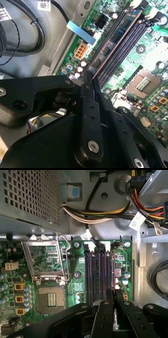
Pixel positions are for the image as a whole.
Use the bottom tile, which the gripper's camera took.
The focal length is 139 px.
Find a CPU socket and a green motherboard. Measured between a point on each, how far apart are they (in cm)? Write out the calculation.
CPU socket: at (49, 301), depth ~ 20.3 cm
Green motherboard: at (74, 275), depth ~ 20.0 cm
Gap across the image ~ 5.5 cm
Depth gap = 20.3 - 20.0 = 0.3 cm
Straight-line distance = sqrt(gap across the image**2 + depth gap**2) = sqrt(5.5**2 + 0.3**2) = 5.5 cm
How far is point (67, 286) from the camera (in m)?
0.202
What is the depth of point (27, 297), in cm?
19.6
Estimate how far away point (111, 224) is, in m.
0.205
